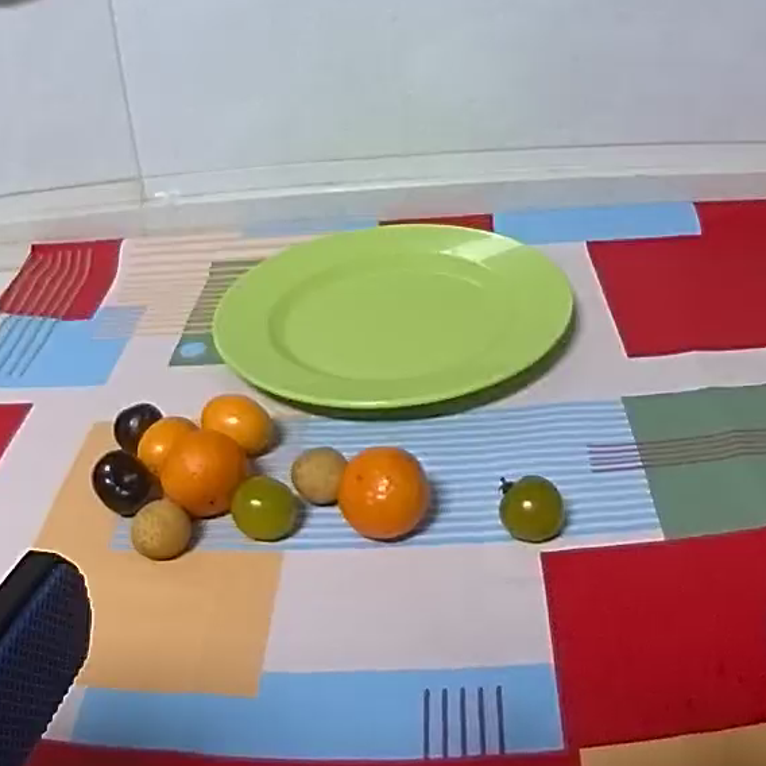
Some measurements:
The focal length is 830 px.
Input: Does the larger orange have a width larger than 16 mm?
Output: Yes
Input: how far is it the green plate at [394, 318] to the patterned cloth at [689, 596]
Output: About 266 mm
